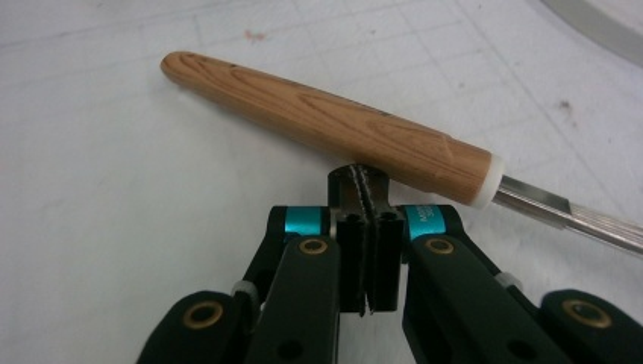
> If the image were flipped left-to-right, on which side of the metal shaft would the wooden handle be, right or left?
right
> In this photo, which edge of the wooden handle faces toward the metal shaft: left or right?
right
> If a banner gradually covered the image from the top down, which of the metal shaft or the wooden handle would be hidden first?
the wooden handle
